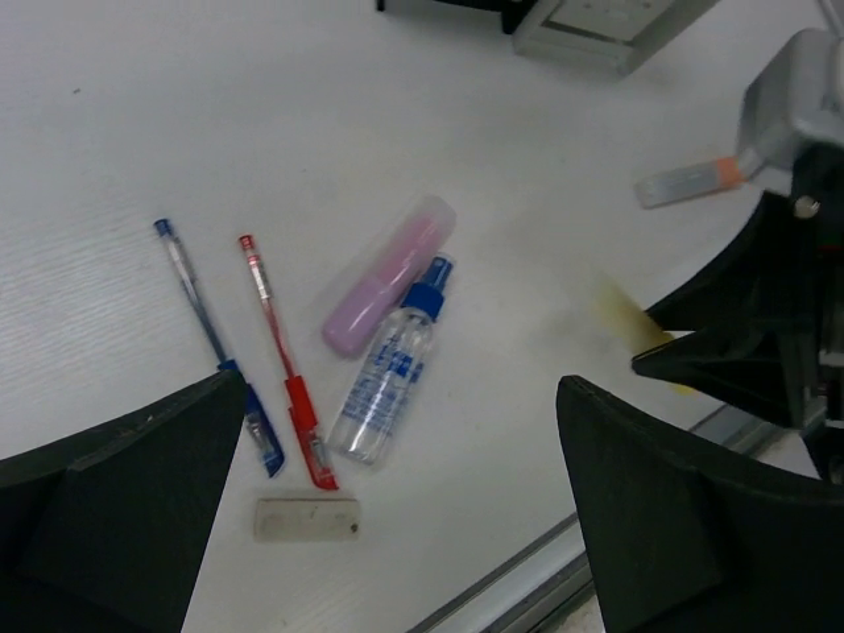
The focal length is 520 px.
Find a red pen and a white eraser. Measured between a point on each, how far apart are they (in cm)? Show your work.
Red pen: pixel (303, 416), depth ≈ 27.8 cm
White eraser: pixel (282, 520), depth ≈ 26.2 cm
Gap across the image ≈ 5.1 cm
Depth gap = 27.8 - 26.2 = 1.6 cm
Distance = √(gap across the image² + depth gap²) = √(5.1² + 1.6²) = 5.3 cm
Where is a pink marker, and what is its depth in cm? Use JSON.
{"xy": [417, 240], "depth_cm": 31.3}
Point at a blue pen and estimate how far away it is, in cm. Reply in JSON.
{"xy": [256, 421], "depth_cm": 26.9}
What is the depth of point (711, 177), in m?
0.409
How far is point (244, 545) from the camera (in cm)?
26.3
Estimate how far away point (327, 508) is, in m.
0.270
